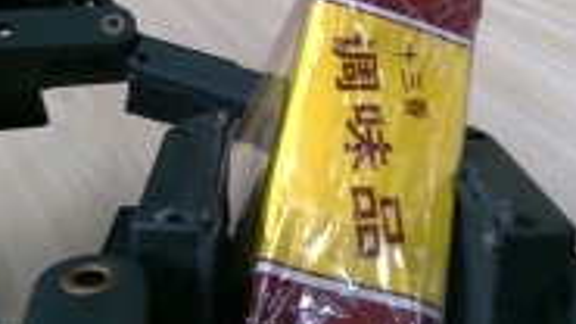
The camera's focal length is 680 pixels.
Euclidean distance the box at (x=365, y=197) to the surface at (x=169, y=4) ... 27.6 cm
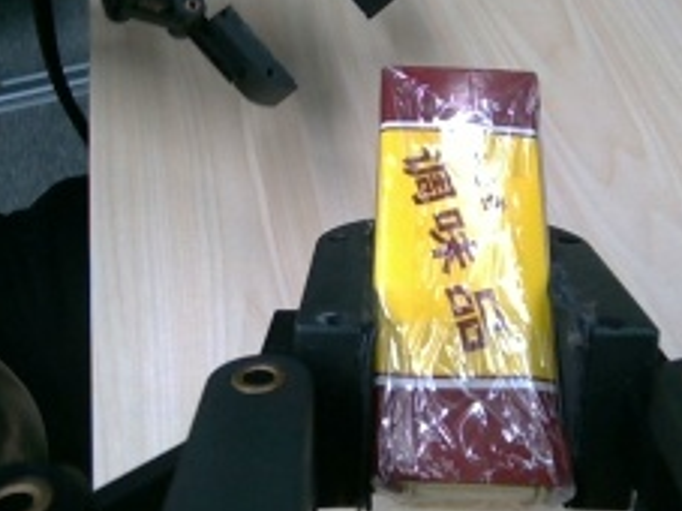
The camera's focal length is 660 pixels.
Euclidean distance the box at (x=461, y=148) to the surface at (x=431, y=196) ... 1.0 cm
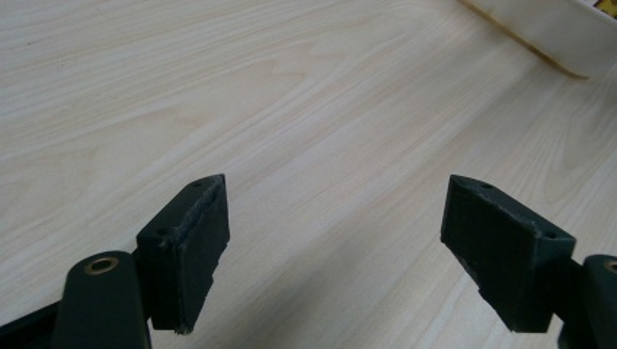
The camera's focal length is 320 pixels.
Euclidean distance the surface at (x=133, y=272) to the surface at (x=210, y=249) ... 2.2 cm
